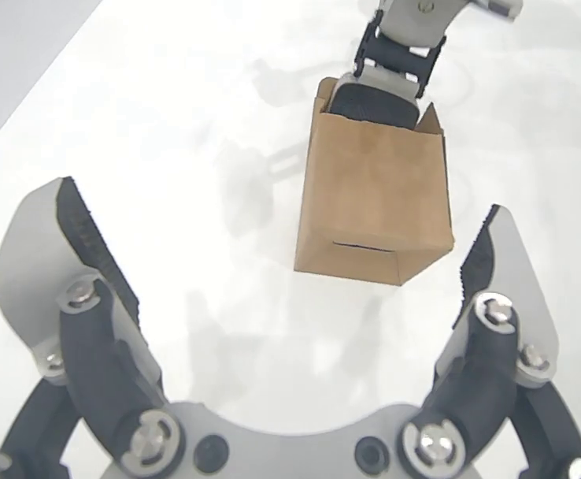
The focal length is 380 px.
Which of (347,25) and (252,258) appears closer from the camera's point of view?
(252,258)

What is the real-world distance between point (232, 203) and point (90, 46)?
212mm

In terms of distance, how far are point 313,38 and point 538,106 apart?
0.796ft

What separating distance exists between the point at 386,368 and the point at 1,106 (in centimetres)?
123.3

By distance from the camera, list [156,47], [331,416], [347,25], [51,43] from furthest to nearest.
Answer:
1. [51,43]
2. [347,25]
3. [156,47]
4. [331,416]

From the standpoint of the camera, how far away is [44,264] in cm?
7.9

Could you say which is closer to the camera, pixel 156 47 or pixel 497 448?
pixel 497 448

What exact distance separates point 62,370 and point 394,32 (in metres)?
0.222

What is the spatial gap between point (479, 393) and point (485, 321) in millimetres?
19

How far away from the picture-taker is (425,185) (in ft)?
0.714

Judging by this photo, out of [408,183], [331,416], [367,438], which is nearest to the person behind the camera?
[367,438]

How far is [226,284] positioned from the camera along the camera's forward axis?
0.263m

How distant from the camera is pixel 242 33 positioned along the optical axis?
0.353 metres

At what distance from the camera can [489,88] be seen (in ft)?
1.199

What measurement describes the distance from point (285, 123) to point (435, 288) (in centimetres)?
18.0

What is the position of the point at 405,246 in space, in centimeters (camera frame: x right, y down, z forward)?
(6.4, 0.4, 21.0)

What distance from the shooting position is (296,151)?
0.309m

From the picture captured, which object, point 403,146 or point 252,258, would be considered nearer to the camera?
point 403,146

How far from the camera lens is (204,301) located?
257mm

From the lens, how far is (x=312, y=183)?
21.3cm

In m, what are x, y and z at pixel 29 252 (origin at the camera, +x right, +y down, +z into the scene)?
(-0.055, 0.003, 0.080)

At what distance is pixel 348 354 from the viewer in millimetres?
256

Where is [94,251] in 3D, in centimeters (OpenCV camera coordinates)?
(-4.8, 0.3, 9.3)
